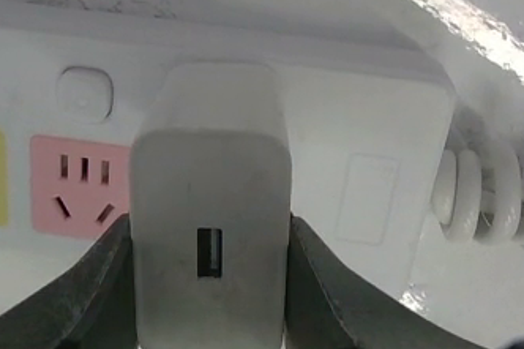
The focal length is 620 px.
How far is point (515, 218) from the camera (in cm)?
18.9
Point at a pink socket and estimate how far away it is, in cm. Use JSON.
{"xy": [78, 182], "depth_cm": 18.5}
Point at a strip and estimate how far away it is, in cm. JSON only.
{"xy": [365, 103], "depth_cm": 17.2}
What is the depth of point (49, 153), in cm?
18.2
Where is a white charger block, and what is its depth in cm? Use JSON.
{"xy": [210, 223], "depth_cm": 12.4}
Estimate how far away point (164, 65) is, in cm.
16.9
